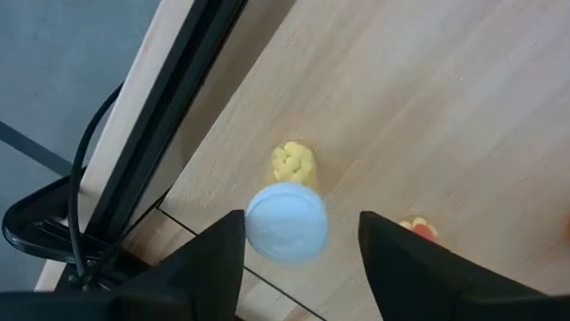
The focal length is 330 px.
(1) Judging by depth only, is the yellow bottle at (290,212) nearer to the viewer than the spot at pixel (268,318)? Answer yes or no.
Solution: Yes.
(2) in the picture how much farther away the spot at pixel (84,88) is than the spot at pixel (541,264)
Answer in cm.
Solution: 90.7
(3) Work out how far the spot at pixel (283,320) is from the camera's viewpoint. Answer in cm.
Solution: 24.9
